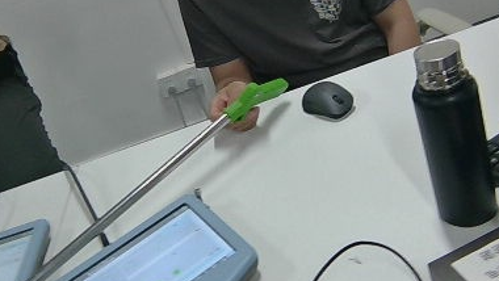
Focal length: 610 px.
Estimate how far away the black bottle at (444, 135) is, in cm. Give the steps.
Actual size: about 6.4 cm
Edges: (423, 140), (483, 127)
Size in pixels = sqrt((483 - 423)^2 + (140 - 127)^2) = 61 px
Depth = focal length * actual size / size in pixels = 610 * 6.4 / 61 = 64.0 cm
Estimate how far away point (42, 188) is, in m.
1.211
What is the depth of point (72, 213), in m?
1.083
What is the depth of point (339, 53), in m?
1.375
